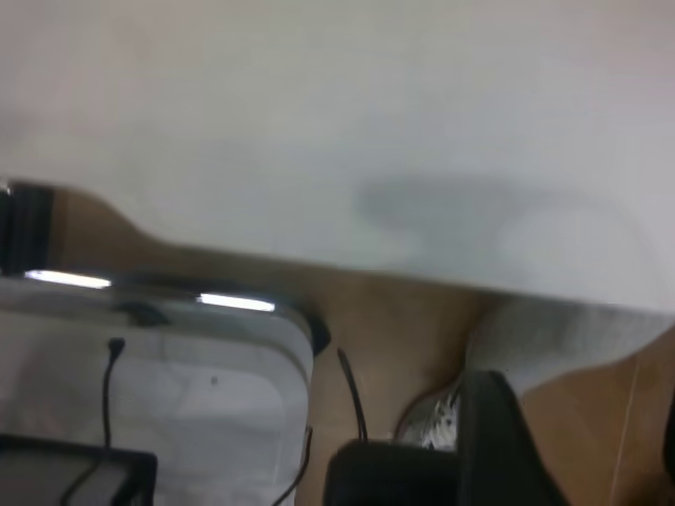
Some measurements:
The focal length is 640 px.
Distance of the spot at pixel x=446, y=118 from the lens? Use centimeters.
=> 37.7
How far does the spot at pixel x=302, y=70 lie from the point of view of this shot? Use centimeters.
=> 37.4
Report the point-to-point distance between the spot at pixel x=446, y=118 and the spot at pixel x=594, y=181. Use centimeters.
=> 9.5
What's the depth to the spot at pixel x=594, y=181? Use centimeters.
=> 38.0
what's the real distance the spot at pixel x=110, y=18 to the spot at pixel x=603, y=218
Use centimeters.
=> 30.9
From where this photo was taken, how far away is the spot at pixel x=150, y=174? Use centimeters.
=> 37.7
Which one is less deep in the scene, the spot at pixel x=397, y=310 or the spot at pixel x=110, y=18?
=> spot at pixel x=110, y=18
